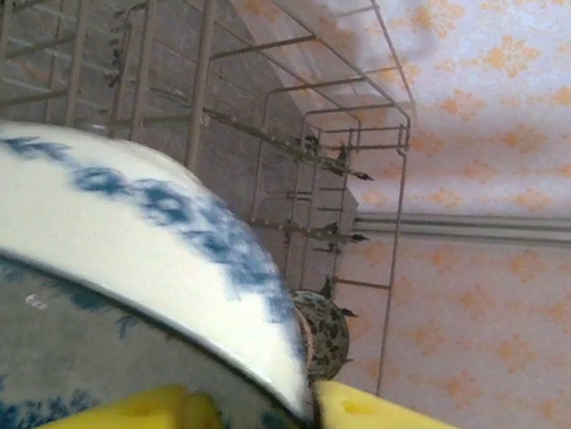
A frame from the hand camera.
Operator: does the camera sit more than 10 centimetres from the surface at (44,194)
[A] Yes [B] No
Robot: B
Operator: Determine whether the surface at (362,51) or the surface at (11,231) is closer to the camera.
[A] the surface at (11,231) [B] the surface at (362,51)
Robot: A
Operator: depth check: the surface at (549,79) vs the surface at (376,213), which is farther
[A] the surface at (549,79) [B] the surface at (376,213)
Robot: B
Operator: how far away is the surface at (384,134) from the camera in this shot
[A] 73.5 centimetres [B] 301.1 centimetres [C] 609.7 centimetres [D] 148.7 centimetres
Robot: A
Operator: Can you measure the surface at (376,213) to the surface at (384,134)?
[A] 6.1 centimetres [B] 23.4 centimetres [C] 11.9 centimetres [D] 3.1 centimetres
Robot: B
